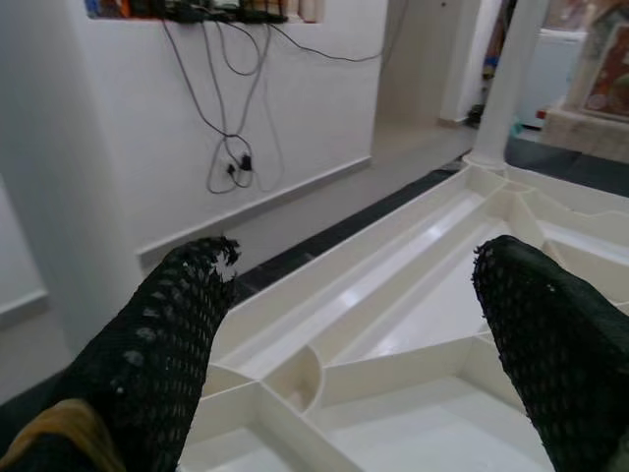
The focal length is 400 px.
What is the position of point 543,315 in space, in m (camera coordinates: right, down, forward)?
(0.042, 0.015, 0.073)

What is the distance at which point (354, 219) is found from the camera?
0.392 m

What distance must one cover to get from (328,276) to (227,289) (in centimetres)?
21.1

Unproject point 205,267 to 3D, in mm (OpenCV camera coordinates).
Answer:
(-23, 8, 86)

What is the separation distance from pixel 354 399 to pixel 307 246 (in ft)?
0.488

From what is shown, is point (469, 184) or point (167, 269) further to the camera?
point (469, 184)

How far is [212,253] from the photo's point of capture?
0.091m

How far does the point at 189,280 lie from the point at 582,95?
1.169m

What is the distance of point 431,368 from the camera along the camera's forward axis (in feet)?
0.742

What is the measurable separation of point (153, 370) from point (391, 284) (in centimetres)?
25.0

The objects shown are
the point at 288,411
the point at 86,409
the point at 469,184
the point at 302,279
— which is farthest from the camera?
the point at 469,184

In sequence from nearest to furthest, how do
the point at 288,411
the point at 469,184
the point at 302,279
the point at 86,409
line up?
the point at 86,409 → the point at 288,411 → the point at 302,279 → the point at 469,184

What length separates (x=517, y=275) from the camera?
7.9 centimetres

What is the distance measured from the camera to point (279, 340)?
242 mm

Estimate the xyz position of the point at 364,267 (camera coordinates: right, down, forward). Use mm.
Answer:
(39, 29, 321)

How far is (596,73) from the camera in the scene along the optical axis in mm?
947

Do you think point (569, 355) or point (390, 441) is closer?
point (569, 355)

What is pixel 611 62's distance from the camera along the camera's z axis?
927 millimetres

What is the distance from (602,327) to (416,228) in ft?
1.061

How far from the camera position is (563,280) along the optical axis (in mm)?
73

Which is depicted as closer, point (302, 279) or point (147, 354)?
point (147, 354)

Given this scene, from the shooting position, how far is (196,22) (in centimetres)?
118.5

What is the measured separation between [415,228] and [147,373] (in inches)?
13.54
